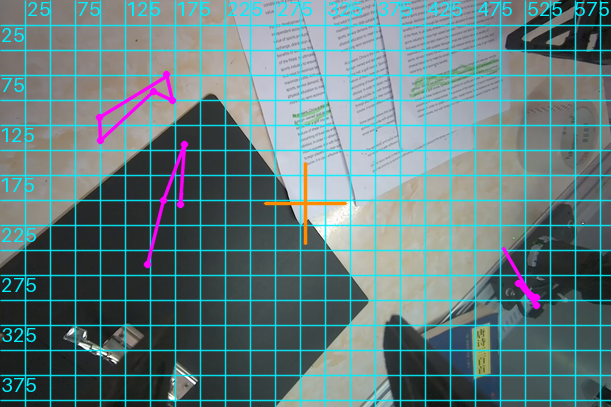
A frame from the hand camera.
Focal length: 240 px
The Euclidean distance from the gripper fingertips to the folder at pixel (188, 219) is 175 millimeters.
